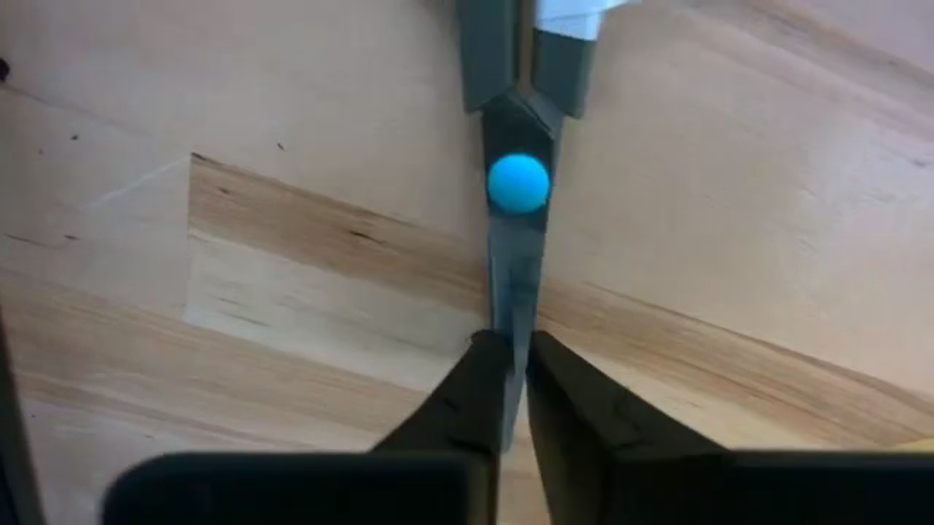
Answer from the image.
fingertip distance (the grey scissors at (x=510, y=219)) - 1.3 in
